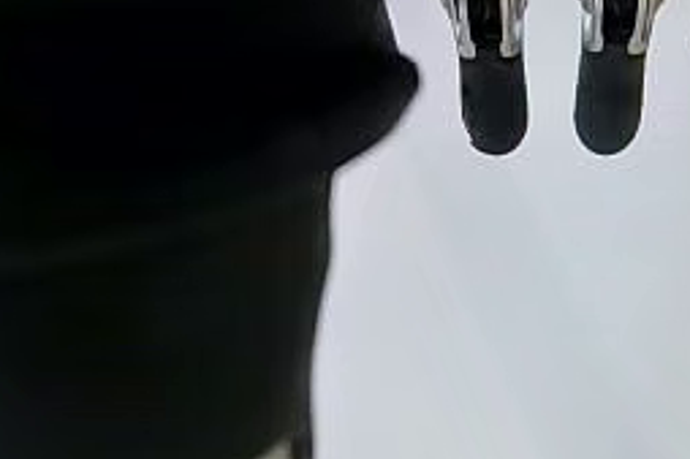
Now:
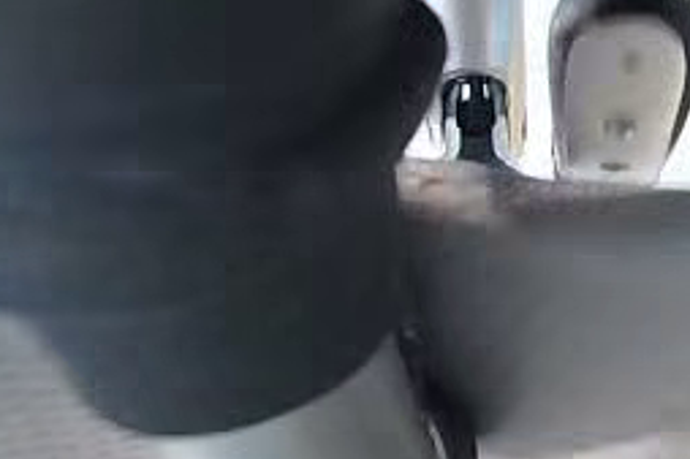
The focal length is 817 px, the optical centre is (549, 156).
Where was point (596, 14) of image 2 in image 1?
moved
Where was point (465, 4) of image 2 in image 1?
hidden
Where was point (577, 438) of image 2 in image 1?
out of view
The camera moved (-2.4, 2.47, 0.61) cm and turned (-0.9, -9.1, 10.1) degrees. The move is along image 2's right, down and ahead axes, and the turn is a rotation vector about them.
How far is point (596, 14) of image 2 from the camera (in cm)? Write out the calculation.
Same point in image 1: it moved, so can't triangulate
Estimated depth ≈ 10.5 cm
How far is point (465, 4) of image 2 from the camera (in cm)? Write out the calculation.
Same point in image 1: hidden, so can't triangulate
Estimated depth ≈ 11.6 cm
